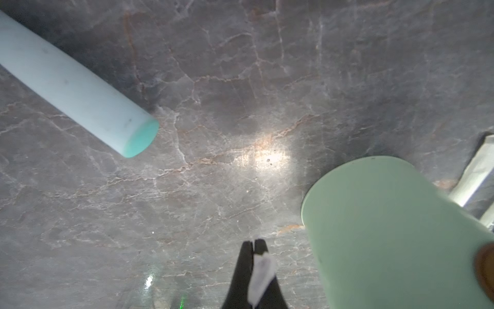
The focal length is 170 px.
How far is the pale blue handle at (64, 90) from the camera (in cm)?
8.3
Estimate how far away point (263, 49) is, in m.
0.100
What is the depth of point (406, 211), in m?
0.099
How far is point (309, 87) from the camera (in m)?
0.110
